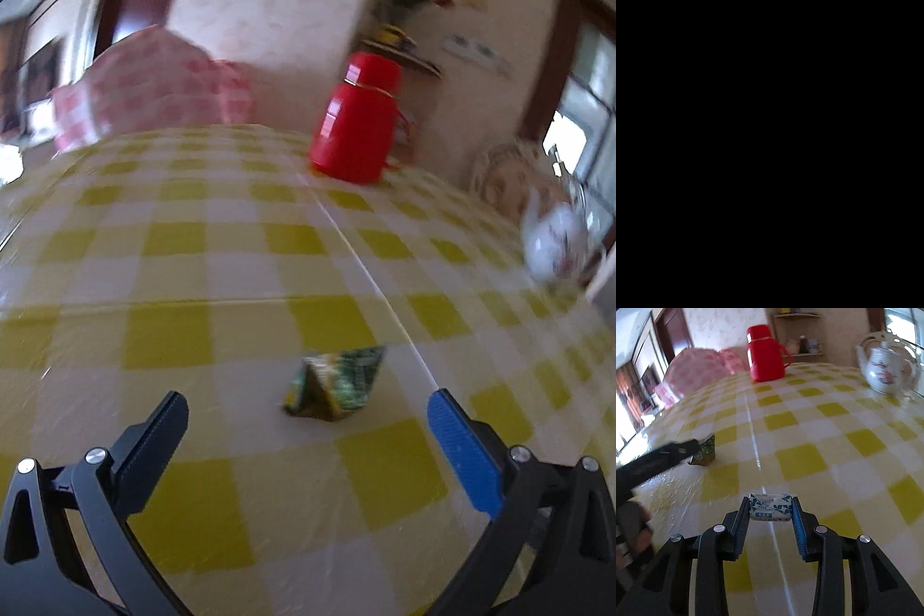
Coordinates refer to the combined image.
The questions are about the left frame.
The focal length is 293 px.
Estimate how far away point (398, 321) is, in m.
0.230
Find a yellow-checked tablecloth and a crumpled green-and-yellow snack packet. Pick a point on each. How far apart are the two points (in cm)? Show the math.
Yellow-checked tablecloth: at (197, 332), depth ≈ 17.5 cm
Crumpled green-and-yellow snack packet: at (333, 385), depth ≈ 14.1 cm
Offset across the image ≈ 8.6 cm
Depth offset = 17.5 - 14.1 = 3.4 cm
Total distance = √(offset across the image² + depth offset²) = √(8.6² + 3.4²) = 9.2 cm
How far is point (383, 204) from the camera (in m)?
0.420
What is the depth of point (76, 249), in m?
0.199
